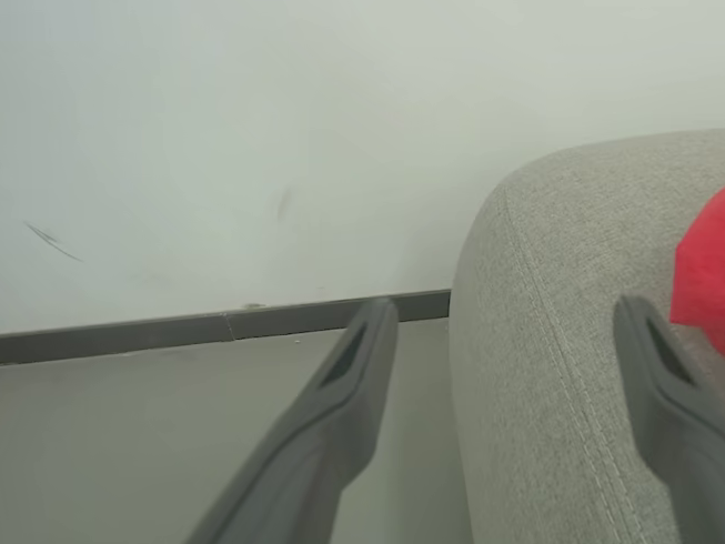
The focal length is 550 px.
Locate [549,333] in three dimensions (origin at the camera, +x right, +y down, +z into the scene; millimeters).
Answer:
(90, 29, 254)

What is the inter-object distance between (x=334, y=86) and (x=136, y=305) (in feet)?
1.33

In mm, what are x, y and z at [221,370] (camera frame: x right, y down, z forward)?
(-187, 135, 781)

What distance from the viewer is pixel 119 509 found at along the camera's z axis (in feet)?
2.04

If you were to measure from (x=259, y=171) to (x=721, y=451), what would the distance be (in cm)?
66.2

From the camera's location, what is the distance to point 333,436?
0.08 m

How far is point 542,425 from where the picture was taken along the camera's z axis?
23.0 cm

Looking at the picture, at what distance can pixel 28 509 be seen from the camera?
0.64 metres

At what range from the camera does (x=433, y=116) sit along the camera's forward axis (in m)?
0.64

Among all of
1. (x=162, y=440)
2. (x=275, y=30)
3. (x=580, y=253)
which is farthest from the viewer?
(x=162, y=440)

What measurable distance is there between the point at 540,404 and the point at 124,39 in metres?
0.57

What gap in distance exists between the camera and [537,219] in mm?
324

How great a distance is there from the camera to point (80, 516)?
0.62 m

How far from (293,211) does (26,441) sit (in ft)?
1.40

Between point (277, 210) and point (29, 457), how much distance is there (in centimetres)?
41.3

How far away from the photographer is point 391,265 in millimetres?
762

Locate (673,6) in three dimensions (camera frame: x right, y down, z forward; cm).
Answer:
(33.0, -28.8, 56.1)

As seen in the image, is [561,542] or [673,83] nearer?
[561,542]

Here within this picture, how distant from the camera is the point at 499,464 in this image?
0.26 metres

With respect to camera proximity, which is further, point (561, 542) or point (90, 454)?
point (90, 454)

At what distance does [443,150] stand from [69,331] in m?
0.57

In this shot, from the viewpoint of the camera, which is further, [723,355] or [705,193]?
[705,193]

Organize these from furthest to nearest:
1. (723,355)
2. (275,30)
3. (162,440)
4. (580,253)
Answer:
(162,440)
(275,30)
(580,253)
(723,355)
